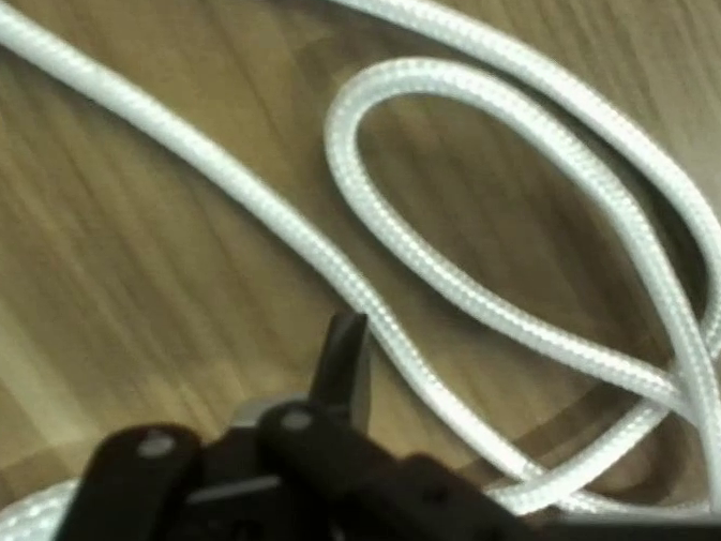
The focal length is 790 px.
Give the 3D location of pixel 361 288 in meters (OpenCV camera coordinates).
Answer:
(0.000, 0.004, 0.165)

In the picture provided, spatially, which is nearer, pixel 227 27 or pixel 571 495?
pixel 227 27

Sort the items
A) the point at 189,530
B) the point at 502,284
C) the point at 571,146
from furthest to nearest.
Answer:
the point at 502,284, the point at 571,146, the point at 189,530

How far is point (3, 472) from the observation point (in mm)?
183

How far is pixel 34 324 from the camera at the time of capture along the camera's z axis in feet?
0.565

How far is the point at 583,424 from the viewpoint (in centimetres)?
17.7

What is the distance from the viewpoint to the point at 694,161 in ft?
0.517

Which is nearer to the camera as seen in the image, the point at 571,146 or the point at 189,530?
the point at 189,530

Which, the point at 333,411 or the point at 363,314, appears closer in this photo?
the point at 333,411

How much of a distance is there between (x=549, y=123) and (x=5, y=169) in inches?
4.20

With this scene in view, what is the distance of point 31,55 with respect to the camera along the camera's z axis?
152mm

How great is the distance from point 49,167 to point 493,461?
11.2 cm

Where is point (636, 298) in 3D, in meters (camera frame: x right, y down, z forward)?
(0.060, 0.006, 0.167)

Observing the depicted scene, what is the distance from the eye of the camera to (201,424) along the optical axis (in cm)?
18.0

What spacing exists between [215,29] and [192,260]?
0.155 ft

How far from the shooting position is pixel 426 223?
0.537 ft

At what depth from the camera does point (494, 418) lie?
0.178 metres

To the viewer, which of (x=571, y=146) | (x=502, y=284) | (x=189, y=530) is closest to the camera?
(x=189, y=530)

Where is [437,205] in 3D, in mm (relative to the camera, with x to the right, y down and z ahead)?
(16, -14, 162)

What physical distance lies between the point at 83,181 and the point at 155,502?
0.084m

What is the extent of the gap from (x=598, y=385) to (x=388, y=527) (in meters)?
0.100

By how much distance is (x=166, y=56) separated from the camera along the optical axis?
0.506 ft

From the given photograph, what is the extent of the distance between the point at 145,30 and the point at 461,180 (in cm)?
6.8
